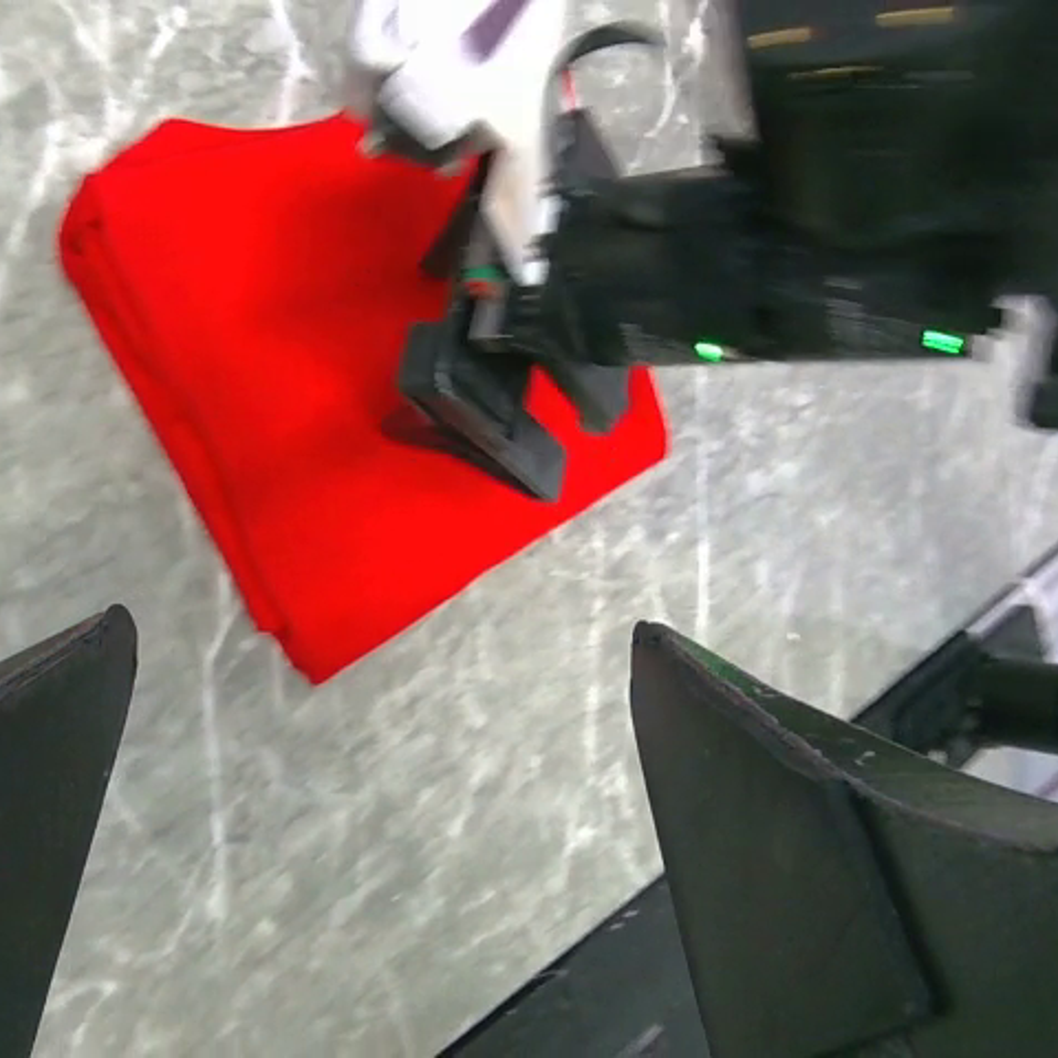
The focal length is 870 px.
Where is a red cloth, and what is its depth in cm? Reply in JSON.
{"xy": [243, 270], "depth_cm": 33.2}
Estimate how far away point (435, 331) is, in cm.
23.4
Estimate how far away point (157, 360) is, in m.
0.317
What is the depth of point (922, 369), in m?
0.606
